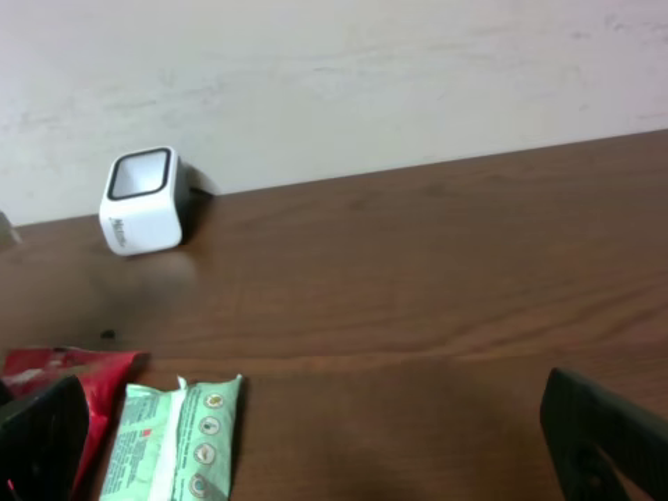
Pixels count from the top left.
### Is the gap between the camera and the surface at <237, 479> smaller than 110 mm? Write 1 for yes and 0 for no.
0

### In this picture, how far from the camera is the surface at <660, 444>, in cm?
6.8 cm

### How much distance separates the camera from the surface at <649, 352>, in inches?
11.7 in

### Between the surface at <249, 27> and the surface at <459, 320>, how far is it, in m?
0.401 m

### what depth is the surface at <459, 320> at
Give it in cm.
34.6 cm

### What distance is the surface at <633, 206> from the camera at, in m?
0.444 m

